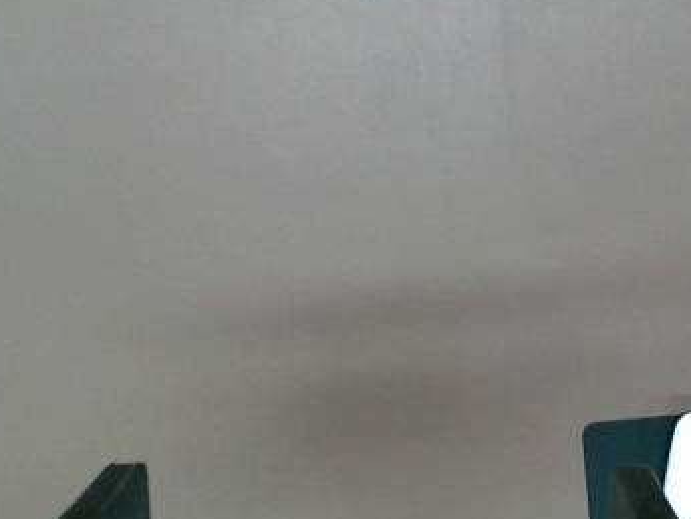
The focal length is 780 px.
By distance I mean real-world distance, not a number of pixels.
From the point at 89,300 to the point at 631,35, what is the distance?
487 mm

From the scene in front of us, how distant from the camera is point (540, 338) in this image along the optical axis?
63.5 cm

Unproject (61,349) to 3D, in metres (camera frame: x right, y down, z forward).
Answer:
(-0.232, 0.072, 0.681)

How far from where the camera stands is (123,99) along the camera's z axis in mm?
633

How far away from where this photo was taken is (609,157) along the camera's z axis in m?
0.600

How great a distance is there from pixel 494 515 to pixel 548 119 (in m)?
0.335

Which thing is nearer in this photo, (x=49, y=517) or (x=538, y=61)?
(x=538, y=61)

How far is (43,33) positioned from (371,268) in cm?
32.0

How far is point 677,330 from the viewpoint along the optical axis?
621mm

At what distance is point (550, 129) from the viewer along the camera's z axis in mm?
601

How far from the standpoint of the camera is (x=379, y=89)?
0.610 meters

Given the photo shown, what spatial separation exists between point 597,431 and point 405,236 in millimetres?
228

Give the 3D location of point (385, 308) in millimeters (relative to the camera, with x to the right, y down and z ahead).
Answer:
(34, 39, 644)

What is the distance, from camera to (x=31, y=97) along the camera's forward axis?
0.641m

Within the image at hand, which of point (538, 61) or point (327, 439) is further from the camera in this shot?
point (327, 439)

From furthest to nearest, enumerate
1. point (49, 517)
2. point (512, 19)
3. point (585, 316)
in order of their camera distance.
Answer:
point (49, 517) → point (585, 316) → point (512, 19)

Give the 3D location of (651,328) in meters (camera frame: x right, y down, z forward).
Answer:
(0.251, 0.057, 0.623)

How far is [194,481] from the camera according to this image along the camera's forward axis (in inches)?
27.21

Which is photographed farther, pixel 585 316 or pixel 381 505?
pixel 381 505

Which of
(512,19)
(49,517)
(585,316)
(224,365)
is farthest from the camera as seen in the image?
(49,517)

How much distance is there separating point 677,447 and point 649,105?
28.2cm

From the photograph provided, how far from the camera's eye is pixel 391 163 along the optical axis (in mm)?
620

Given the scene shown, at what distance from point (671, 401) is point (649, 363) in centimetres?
3.8
